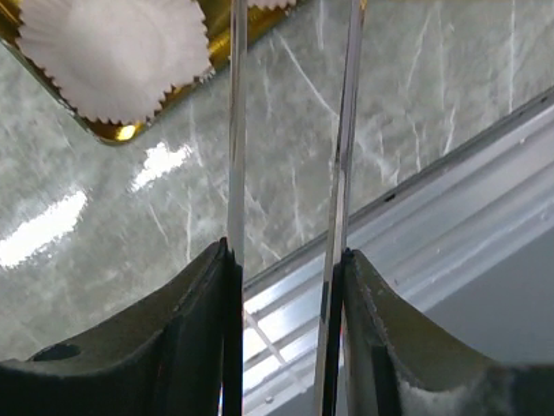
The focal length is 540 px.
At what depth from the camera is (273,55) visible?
11.92 inches

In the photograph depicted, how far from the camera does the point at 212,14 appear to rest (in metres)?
0.263

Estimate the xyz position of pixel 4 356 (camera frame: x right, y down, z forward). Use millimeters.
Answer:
(-163, 89, 332)

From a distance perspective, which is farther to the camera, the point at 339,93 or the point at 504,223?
the point at 504,223

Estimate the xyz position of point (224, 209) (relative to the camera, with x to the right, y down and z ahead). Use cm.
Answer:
(-3.2, 0.1, 32.9)

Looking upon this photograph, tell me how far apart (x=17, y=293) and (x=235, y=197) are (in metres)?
0.139

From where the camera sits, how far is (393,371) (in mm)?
67

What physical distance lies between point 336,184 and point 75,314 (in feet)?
0.584

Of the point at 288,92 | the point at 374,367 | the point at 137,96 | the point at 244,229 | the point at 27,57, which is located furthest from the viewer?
the point at 244,229

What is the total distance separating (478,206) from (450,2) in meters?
0.140

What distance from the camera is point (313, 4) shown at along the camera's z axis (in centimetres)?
29.7

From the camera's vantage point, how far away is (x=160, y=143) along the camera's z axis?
307 millimetres

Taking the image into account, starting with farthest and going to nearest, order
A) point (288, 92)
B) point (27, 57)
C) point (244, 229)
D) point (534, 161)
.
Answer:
point (534, 161) → point (244, 229) → point (288, 92) → point (27, 57)

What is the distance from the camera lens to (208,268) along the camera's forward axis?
0.404ft

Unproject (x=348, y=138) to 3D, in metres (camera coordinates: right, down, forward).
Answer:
(0.044, -0.043, 0.325)

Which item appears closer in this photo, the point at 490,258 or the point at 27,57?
the point at 27,57

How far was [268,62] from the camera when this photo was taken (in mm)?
304

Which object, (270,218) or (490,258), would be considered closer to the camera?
(270,218)

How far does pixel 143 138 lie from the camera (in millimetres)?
304

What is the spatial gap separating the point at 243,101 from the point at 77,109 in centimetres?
9.1

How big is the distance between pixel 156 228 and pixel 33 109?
9.3 centimetres

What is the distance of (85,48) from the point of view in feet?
0.905

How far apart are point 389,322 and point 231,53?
21.6 cm
